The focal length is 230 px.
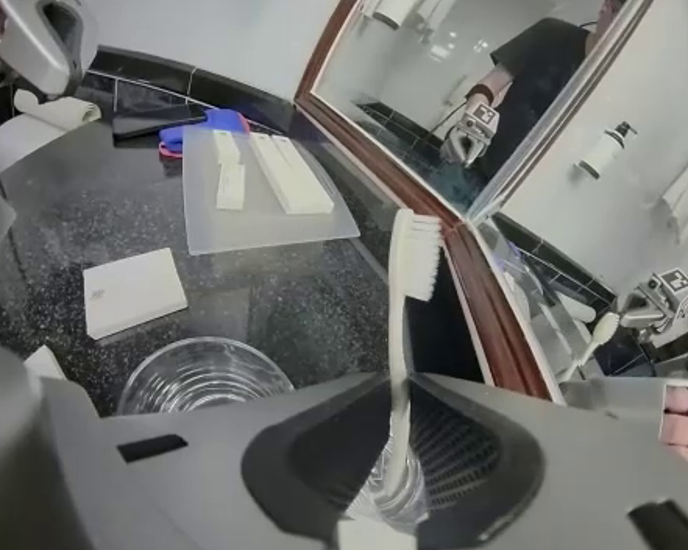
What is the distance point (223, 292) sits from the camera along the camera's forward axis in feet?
0.736

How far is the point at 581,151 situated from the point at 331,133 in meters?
0.587

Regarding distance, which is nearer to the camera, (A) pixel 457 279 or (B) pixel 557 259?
(A) pixel 457 279

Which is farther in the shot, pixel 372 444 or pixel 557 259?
pixel 557 259

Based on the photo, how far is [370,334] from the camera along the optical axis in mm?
253

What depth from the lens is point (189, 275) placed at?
0.221 m

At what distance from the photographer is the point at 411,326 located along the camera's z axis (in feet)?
0.854

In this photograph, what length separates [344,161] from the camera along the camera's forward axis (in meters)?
0.327

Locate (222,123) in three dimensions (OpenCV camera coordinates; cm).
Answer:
(-23.1, -26.0, 37.0)

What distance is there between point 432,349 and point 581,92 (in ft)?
0.926

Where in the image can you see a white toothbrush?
[398, 301]

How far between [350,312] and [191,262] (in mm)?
172

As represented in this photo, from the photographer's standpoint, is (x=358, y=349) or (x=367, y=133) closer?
(x=358, y=349)

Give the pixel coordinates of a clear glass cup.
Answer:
(389, 480)

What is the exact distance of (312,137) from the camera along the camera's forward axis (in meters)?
0.371

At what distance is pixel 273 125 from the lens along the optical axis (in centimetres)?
42.7

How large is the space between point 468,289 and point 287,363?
0.168 meters

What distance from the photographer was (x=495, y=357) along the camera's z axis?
0.133 meters

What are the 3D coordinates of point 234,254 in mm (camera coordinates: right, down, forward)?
(-119, -20, 256)
